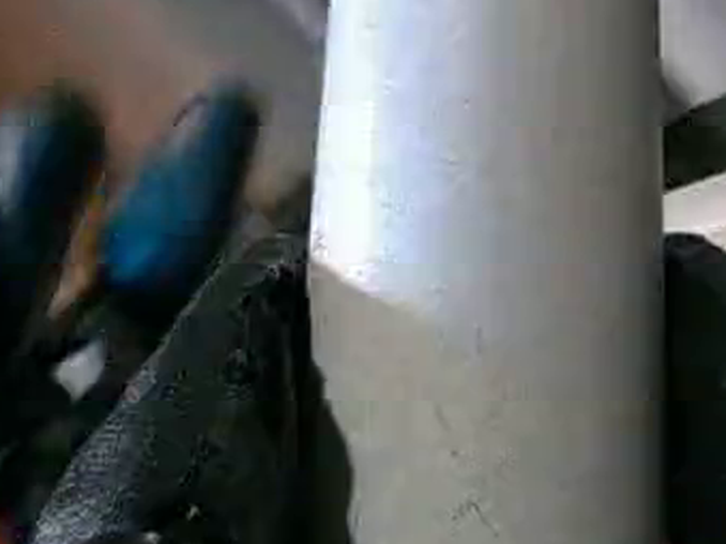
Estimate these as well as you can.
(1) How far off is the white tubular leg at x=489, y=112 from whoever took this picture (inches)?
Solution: 3.6 in
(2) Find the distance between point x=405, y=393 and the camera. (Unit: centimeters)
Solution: 8.9 cm
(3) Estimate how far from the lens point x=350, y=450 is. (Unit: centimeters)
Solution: 9.2 cm
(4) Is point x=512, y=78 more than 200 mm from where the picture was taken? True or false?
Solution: False
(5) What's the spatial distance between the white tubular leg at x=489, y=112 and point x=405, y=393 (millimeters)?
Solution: 31 mm
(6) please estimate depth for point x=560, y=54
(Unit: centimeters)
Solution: 9.2 cm
